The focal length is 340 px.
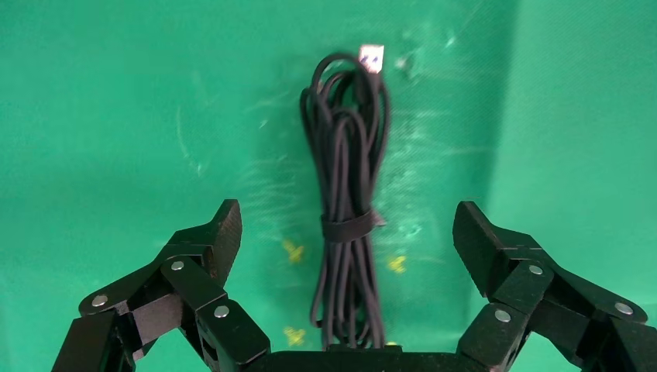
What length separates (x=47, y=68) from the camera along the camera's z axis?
8.13 inches

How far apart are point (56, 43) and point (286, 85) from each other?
14.3cm

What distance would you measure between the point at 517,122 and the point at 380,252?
106 millimetres

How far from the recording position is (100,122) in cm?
21.2

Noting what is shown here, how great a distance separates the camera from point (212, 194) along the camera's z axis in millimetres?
215

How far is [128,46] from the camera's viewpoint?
0.198 meters

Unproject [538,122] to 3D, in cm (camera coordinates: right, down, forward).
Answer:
(11.5, -3.7, 18.4)

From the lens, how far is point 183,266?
10.4cm

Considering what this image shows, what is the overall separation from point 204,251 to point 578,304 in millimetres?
117

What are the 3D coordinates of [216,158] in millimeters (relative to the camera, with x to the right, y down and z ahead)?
(-70, -20, 210)

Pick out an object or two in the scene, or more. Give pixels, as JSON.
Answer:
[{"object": "thick black data cable", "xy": [345, 210]}]

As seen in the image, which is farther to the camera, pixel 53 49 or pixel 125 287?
pixel 53 49

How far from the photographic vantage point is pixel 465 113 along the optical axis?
0.185 meters

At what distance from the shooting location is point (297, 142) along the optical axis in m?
0.200

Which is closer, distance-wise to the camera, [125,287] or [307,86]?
[125,287]

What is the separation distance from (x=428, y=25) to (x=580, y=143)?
106 mm

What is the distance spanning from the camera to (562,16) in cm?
17.4
